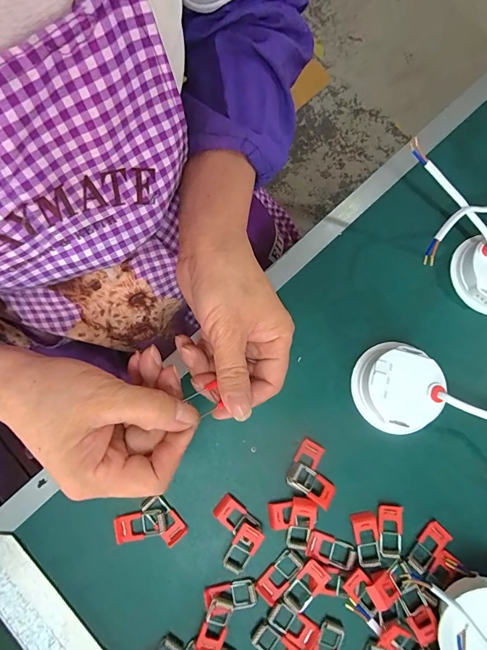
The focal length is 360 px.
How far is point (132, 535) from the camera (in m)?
0.266
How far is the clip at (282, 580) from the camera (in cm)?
26.5
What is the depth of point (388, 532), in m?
0.271
